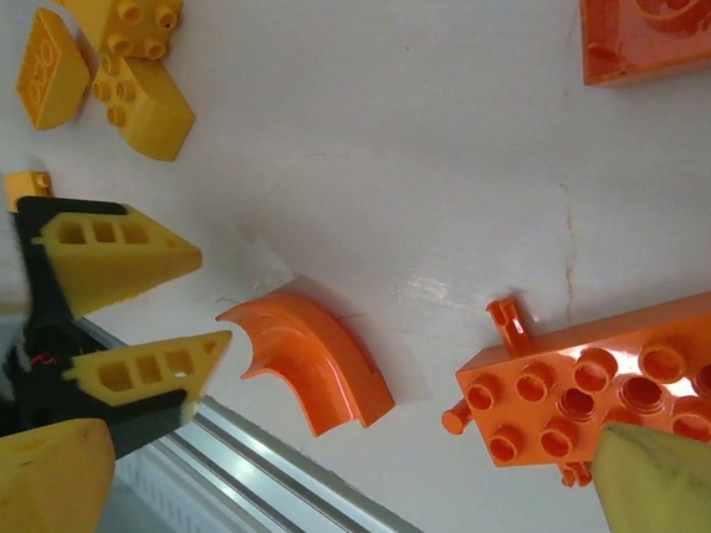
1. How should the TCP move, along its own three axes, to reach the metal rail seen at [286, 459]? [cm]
The hand-frame displacement from the fingertips to the metal rail seen at [286, 459] is 3.3 cm to the left, 12.4 cm down and 10.9 cm forward.
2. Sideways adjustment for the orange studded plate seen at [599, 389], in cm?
The left/right gap between the gripper fingers and the orange studded plate seen at [599, 389] measures 6.2 cm to the right.
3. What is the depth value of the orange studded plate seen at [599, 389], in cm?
The depth of the orange studded plate seen at [599, 389] is 12.1 cm.
